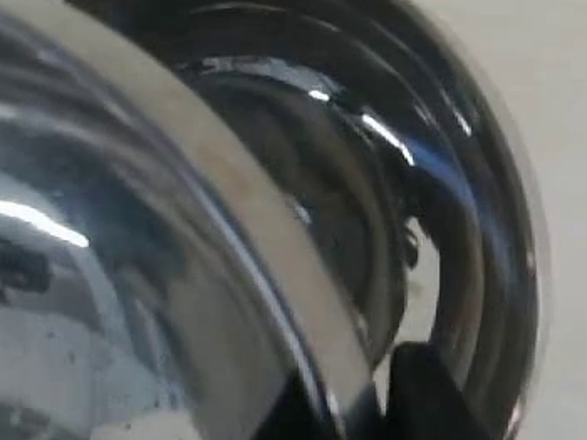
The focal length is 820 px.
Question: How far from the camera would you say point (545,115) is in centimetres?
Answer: Roughly 20.0 centimetres.

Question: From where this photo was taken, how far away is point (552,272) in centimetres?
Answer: Roughly 20.3 centimetres.

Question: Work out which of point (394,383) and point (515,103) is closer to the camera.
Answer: Point (394,383).

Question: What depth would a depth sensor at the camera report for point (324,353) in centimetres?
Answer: Roughly 10.1 centimetres.

